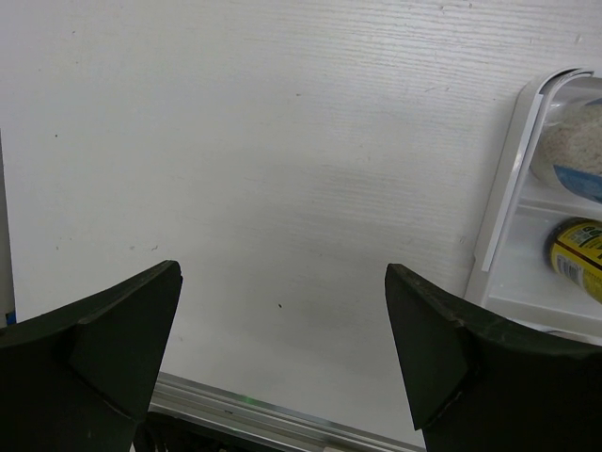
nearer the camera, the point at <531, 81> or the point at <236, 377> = The point at <531, 81>
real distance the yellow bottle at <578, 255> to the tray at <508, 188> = 6 cm
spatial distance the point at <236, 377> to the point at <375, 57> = 32 cm
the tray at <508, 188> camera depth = 24 cm
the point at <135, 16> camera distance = 31 cm
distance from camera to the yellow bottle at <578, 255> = 22 cm
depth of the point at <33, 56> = 34 cm
